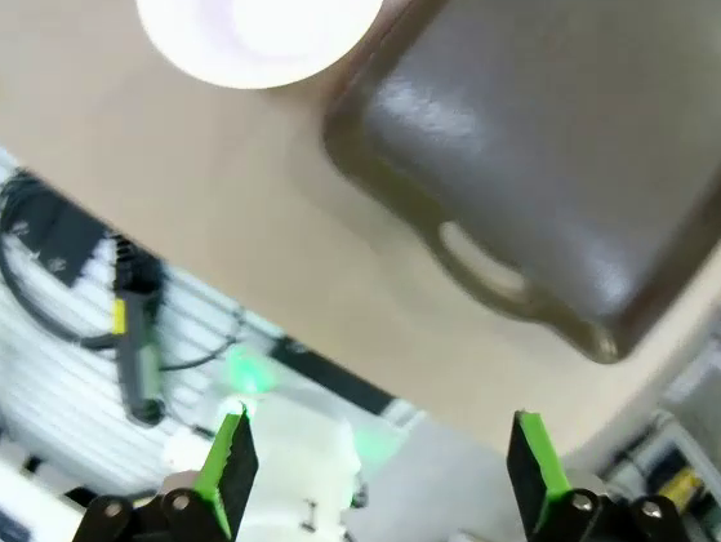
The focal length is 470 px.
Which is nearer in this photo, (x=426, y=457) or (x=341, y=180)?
(x=341, y=180)

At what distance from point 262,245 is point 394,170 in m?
0.100

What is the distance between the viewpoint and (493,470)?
1.644 metres

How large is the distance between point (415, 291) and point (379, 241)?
4.5cm

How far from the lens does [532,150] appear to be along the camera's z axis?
0.288 metres

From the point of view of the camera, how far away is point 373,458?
56.1 cm

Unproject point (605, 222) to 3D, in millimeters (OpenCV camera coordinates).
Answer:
(178, -37, 308)

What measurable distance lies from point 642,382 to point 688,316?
0.243ft

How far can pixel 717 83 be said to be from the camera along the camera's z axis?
266mm

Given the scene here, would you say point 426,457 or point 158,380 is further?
point 426,457

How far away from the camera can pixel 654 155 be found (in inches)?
11.38

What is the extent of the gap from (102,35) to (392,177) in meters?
0.216

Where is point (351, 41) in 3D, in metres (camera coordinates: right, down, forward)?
(-0.004, -0.088, 0.166)

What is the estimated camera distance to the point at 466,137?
0.285 metres

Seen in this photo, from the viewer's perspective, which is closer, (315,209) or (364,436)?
(315,209)

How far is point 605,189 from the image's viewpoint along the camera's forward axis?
29.9cm

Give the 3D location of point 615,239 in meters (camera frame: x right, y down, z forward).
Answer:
(0.191, -0.025, 0.314)

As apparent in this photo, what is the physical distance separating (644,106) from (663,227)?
0.320 ft

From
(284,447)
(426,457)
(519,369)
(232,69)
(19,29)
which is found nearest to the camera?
(232,69)

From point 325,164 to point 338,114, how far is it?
0.042 metres

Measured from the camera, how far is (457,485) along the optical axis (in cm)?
166.0

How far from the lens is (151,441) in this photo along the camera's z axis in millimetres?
545

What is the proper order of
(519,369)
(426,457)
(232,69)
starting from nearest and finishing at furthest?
(232,69)
(519,369)
(426,457)
